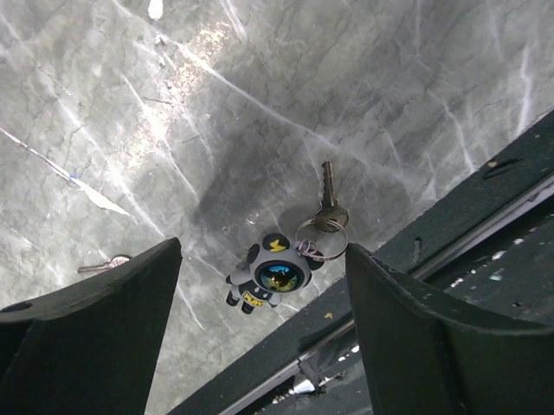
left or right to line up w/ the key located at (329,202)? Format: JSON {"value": "right"}
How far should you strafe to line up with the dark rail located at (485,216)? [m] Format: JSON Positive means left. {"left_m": -0.107}
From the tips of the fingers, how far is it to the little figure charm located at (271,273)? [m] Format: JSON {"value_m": 0.012}
